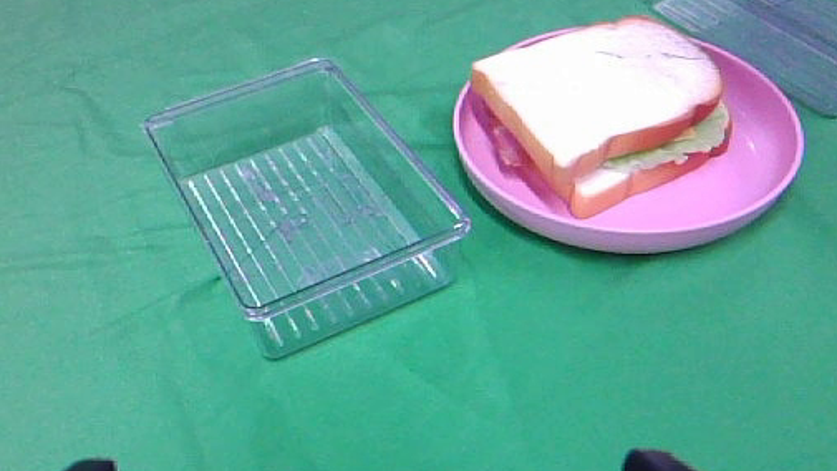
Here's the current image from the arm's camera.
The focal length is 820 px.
Would you mind estimating how wide the bread @ [592, 93] is? ~13.3 centimetres
Depth estimate for the plate @ [721, 196], please. ~50.1 centimetres
Let me know the depth of the bread @ [592, 93]. ~50.3 centimetres
